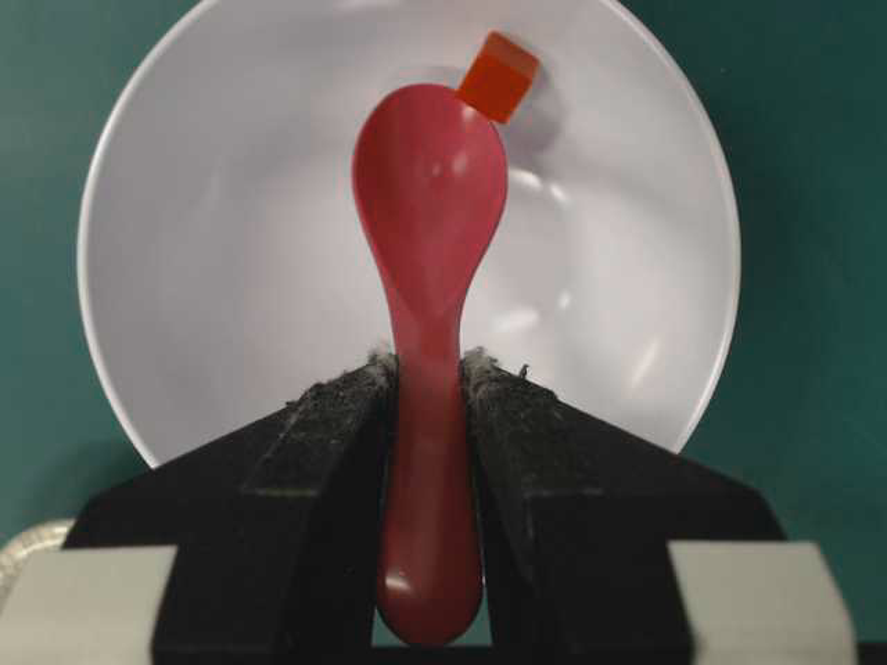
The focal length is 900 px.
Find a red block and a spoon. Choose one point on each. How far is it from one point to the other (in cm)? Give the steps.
Red block: at (498, 76), depth ≈ 22.3 cm
Spoon: at (427, 277), depth ≈ 15.8 cm
Offset in the image plane ≈ 5.7 cm
Depth offset = 22.3 - 15.8 = 6.5 cm
Straight-line distance = sqrt(offset in the image plane^2 + depth offset^2) = sqrt(5.7^2 + 6.5^2) = 8.6 cm
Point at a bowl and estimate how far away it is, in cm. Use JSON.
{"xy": [180, 251], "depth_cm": 23.6}
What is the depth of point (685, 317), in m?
0.218
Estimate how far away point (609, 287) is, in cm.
24.2
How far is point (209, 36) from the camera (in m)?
0.211
